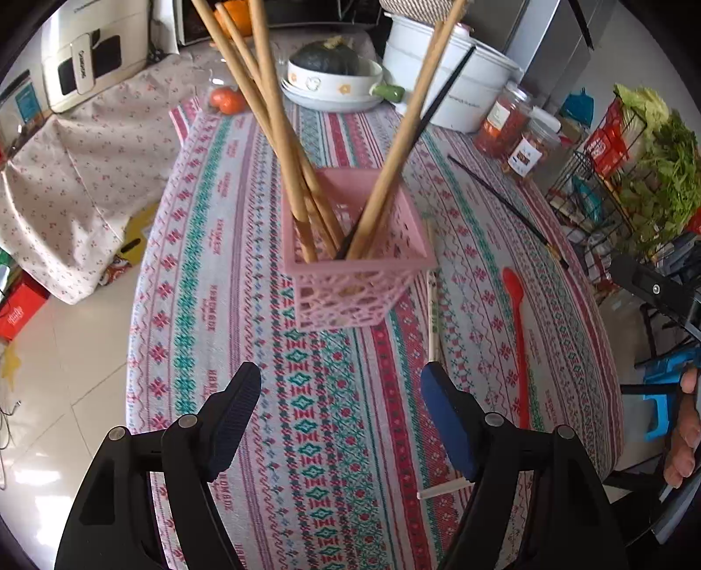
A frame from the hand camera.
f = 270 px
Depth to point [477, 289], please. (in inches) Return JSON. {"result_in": 10.0}
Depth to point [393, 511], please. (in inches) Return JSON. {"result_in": 6.2}
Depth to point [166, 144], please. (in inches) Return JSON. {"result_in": 16.7}
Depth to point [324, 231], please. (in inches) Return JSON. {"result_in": 7.0}
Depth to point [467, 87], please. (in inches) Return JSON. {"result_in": 11.4}
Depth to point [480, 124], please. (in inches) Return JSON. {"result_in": 14.4}
